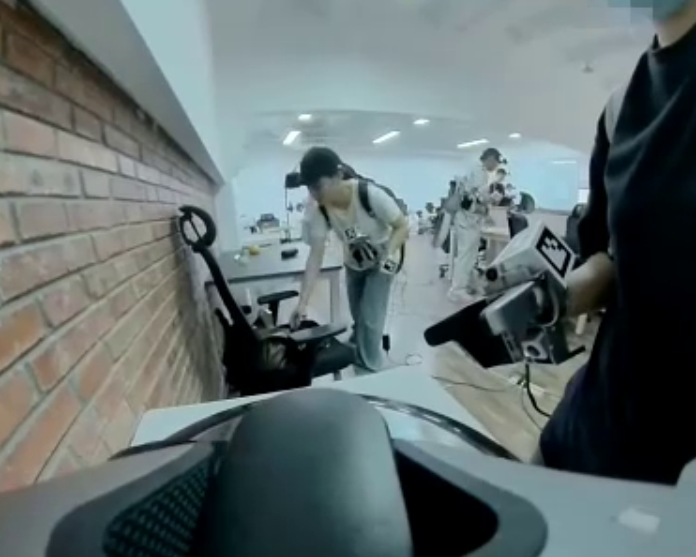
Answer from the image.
Prompt: How far do you reckon the big black handle @ [304, 546] is from the point at [212, 482] (centimeters)? Leave out the unit.
Response: 4.5

Prompt: How much extra depth does the point at [212, 482] have over the big black handle @ [304, 546] (centimeters)? Leave out the unit.
Response: 2.3

Prompt: depth check: the point at [92, 167] vs the point at [267, 293], which is farther
Response: point at [267, 293]

Prompt: Work out how far the point at [254, 267] is from the point at [267, 293]. Use centimeters. Leave out the unit.
Response: 27.0

Prompt: Not the pixel distance, the real one: how far is the point at [143, 156] from the point at [509, 301] (centimeters)? Leave out the unit.
Response: 92.2

Prompt: dist the point at [280, 87] to the point at [92, 167] (centimeters)? Leave out the unit.
Response: 263.2

Prompt: What's the range from the camera to the point at [280, 87] (centimeters)? Leave out the unit.
Response: 243.7

Prompt: distance from camera to the point at [143, 156] (centimeters)? Leave out the unit.
Response: 66.5

